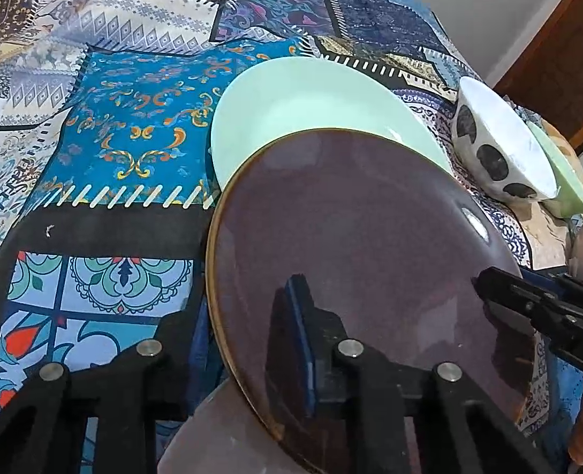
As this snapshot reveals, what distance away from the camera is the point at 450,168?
0.240 m

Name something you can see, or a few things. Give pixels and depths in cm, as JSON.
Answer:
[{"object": "patchwork cloth", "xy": [122, 136], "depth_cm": 16.6}, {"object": "pale mint-green round plate", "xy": [304, 104], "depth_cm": 21.6}]

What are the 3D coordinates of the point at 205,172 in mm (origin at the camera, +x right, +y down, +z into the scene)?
(-45, -34, 165)

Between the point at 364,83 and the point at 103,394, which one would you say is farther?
the point at 364,83

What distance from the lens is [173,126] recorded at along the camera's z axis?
17.3 centimetres

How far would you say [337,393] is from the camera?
73 mm

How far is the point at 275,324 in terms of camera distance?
117 millimetres

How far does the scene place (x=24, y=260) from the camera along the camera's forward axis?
0.403 ft

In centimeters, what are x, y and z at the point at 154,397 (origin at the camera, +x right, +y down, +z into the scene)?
(-3.1, 3.9, 6.7)

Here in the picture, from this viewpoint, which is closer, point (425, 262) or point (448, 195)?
point (425, 262)

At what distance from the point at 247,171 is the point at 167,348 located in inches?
3.37

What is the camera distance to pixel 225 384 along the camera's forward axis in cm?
11.4

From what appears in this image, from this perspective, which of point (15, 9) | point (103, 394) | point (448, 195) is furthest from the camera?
point (15, 9)

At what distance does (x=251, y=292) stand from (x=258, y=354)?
0.024 meters

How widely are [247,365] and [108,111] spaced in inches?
7.69

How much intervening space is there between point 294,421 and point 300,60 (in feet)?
0.745

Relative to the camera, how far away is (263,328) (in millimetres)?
113

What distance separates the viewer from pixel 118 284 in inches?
5.11
